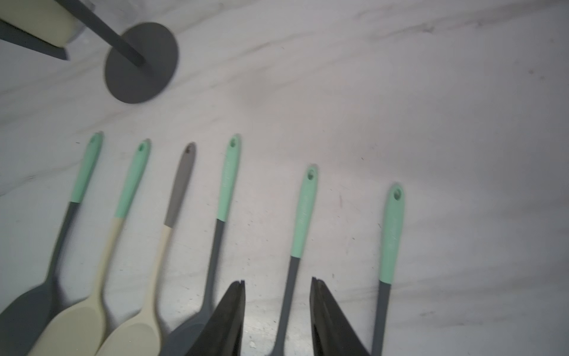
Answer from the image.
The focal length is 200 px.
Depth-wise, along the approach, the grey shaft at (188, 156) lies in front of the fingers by 0.215m.
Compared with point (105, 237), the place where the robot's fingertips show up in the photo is lower.
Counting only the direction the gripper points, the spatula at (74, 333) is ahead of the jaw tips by 0.091m.
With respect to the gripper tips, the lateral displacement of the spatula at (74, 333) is 0.281m left.
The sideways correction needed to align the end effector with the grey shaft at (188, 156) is 0.133m left.
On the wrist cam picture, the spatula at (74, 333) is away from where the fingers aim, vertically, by 0.213m down.
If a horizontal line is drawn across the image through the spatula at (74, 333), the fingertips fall above it.
